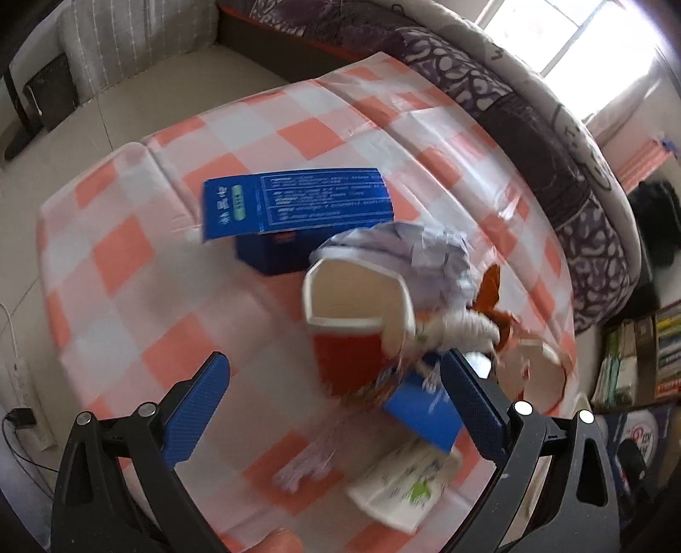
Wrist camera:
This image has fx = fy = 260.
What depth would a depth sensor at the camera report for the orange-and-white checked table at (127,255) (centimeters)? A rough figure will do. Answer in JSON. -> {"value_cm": 17}
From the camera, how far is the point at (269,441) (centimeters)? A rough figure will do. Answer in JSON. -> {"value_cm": 16}
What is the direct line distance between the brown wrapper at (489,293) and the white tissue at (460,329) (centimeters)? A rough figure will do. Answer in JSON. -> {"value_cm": 8}
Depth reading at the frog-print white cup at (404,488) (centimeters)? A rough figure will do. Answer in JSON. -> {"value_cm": 14}
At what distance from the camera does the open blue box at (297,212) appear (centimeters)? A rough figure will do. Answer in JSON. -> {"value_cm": 18}
